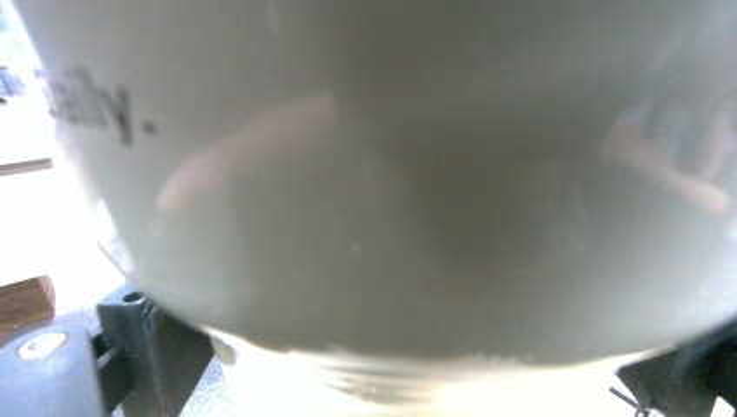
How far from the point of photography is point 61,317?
1512 millimetres

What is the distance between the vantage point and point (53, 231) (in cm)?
113.9

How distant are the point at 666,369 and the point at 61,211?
144.8cm

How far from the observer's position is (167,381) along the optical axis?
79 mm

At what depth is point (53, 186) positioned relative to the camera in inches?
43.32

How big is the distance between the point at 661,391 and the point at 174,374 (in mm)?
103

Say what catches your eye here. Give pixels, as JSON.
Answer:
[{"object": "tumbler", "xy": [374, 216]}]

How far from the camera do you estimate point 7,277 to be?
1.112m

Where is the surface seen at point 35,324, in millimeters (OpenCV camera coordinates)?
(-1320, 457, 1486)

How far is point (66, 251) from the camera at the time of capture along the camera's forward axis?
118.0 centimetres

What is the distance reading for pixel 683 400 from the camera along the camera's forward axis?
7.5 centimetres

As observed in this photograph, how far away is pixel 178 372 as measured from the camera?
83 mm

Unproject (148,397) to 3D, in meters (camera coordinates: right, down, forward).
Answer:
(-0.045, 0.039, 0.077)
